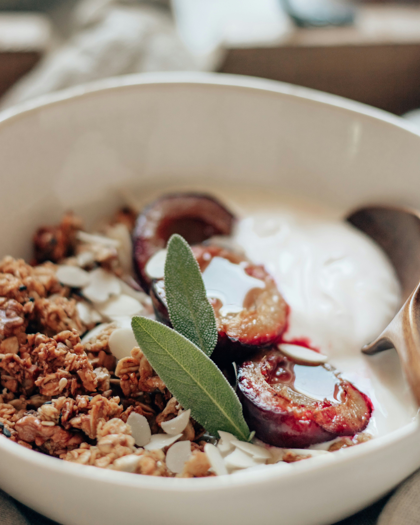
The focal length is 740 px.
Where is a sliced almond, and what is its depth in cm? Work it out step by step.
Position in the image: (302, 354)
Edge pixels: (277, 346), (326, 361)
Size in the image = √((326 − 277)² + (361 − 346)²) = 51 px
Actual size ≈ 1.6 cm
Distance from the camera = focal length × actual size ÷ size in the image = 740 × 1.6 ÷ 51 = 23.2 cm
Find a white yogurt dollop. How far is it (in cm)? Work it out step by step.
Position in the image: (324, 278)
Edge pixels: (252, 215), (381, 330)
Size in the image = √((381 − 252)² + (330 − 215)²) = 173 px
Actual size ≈ 5.9 cm
Distance from the camera = focal length × actual size ÷ size in the image = 740 × 5.9 ÷ 173 = 25.2 cm
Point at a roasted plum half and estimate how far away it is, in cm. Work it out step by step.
Position in the image: (235, 298)
Edge pixels: (156, 280), (284, 326)
Size in the image = √((284 − 156)² + (326 − 280)²) = 136 px
Actual size ≈ 4.3 cm
Distance from the camera = focal length × actual size ÷ size in the image = 740 × 4.3 ÷ 136 = 23.4 cm
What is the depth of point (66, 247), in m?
0.258
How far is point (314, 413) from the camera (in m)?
0.204
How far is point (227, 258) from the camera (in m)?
0.246
